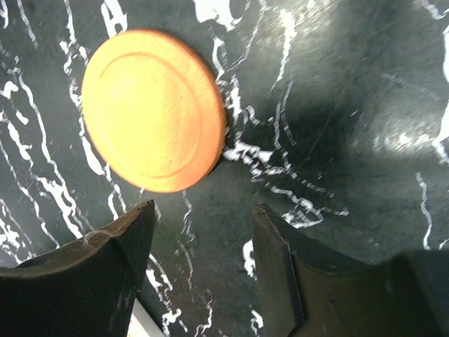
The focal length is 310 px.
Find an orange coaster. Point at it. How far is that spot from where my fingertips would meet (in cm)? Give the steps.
Where the fingertips would meet: pixel (200, 207), depth ≈ 14.9 cm
Orange coaster: pixel (155, 119), depth ≈ 16.5 cm
Ahead = object depth − fingertip depth = 16.5 − 14.9 = 1.6 cm
Right of the fingertips ≈ -2.5 cm
Down from the fingertips ≈ -4.6 cm
Straight-line distance = √(ahead² + right² + down²) = √(1.6² + (-2.5)² + (-4.6)²) = 5.5 cm
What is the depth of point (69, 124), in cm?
20.2
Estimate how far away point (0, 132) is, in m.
0.234
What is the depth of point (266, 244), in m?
0.099
